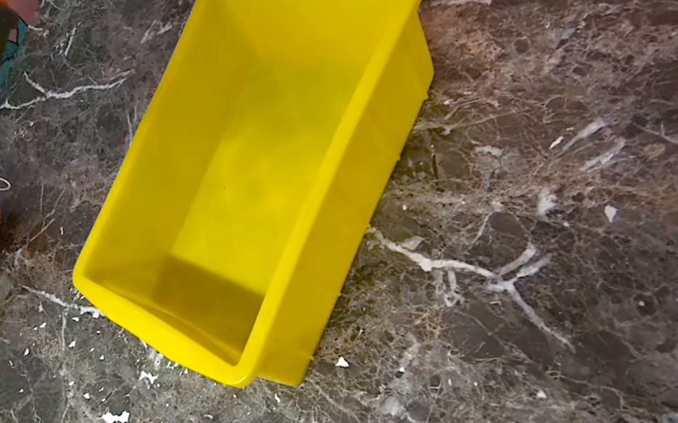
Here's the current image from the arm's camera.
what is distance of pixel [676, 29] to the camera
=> 31.0 centimeters.
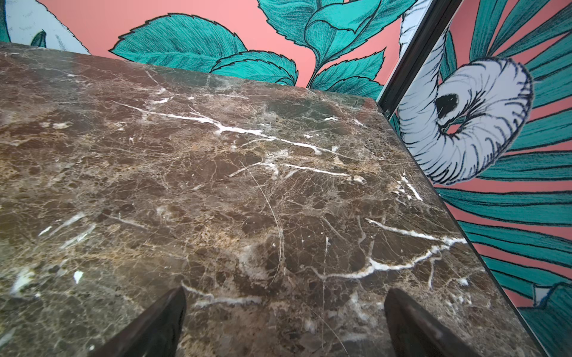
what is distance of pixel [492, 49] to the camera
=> 27.4 centimeters.
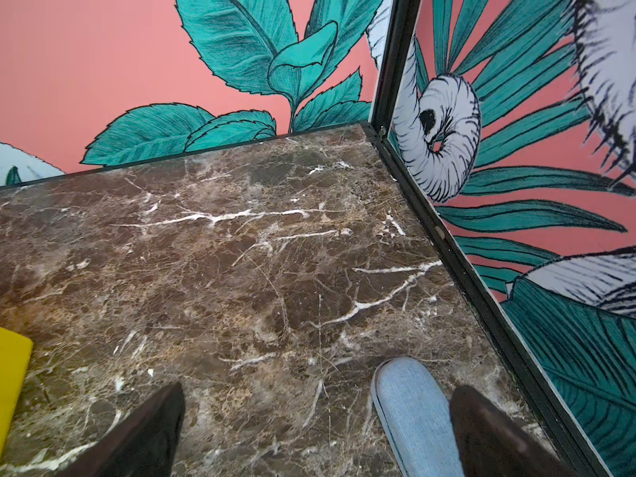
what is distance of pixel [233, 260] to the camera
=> 34.8 centimeters.
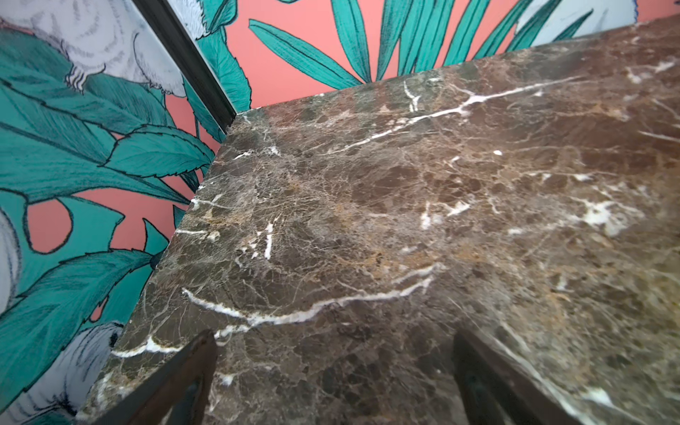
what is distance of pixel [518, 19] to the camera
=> 32.0 centimeters.
